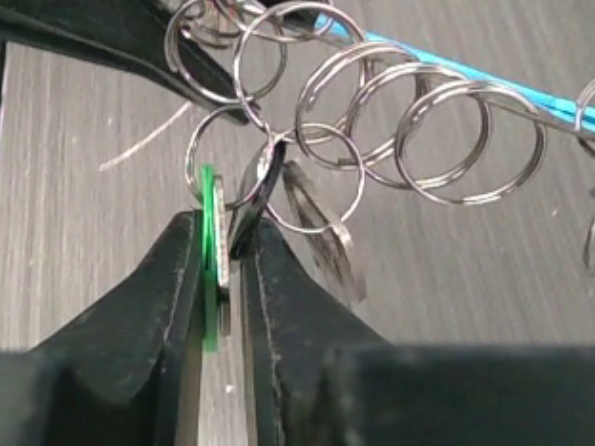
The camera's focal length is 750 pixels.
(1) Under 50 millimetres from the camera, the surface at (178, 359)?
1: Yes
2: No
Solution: 2
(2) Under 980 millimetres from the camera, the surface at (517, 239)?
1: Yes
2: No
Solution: 1
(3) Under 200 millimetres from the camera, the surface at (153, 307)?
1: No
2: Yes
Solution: 2
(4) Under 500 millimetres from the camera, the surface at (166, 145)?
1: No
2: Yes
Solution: 2
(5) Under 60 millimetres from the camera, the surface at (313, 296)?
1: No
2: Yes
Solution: 1
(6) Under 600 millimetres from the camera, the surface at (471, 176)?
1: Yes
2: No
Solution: 1
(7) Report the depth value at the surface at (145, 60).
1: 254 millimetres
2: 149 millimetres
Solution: 2
